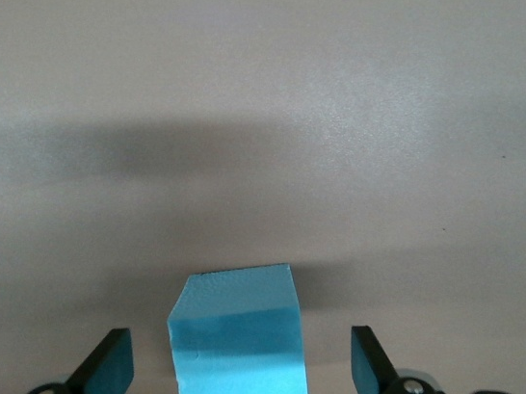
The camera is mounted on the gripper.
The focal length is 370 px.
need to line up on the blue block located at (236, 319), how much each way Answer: 0.3 centimetres left, 0.6 centimetres up.
